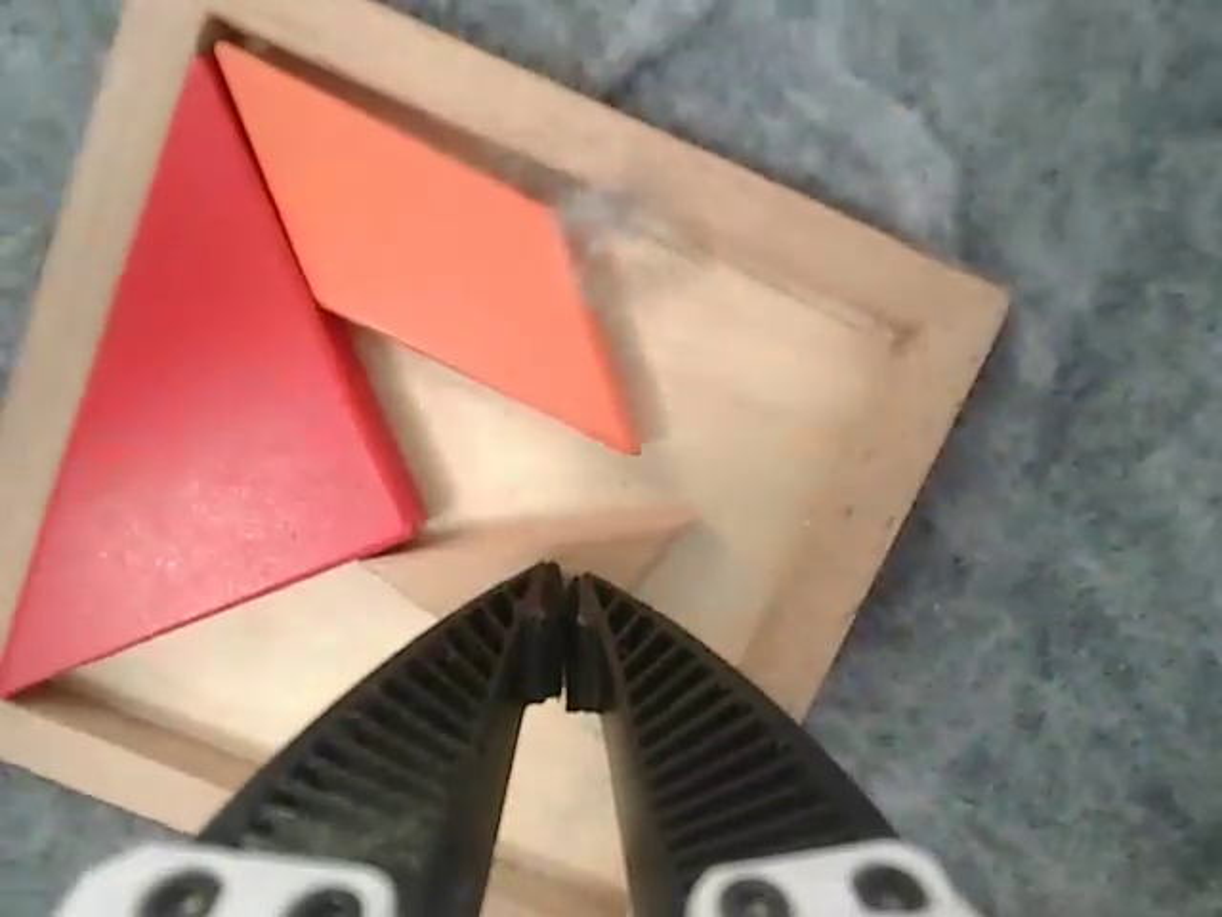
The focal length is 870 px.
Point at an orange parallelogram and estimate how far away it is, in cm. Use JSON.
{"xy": [430, 258], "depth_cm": 11.9}
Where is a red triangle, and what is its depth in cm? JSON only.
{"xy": [193, 423], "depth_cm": 12.5}
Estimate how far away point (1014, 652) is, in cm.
13.7
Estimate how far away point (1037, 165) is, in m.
0.122
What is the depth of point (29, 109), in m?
0.123
